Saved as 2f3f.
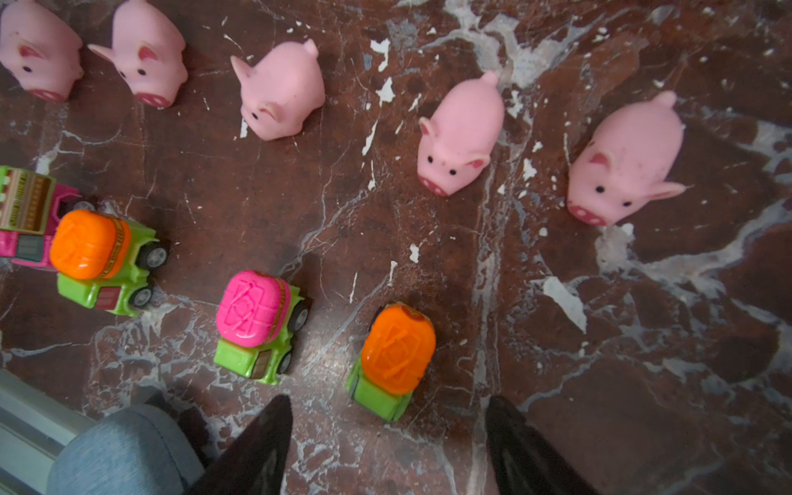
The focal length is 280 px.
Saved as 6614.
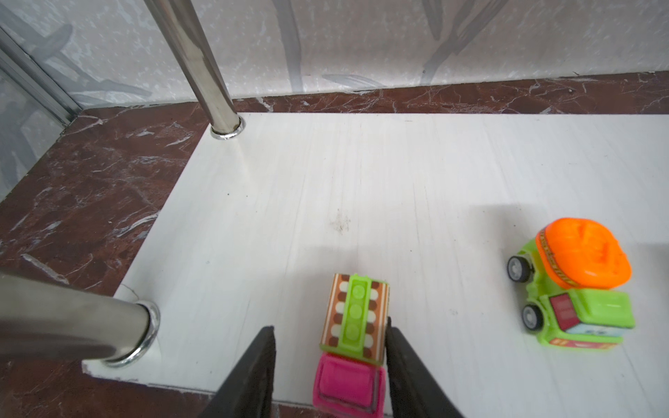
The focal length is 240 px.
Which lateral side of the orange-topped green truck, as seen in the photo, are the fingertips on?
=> left
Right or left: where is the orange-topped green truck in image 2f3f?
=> left
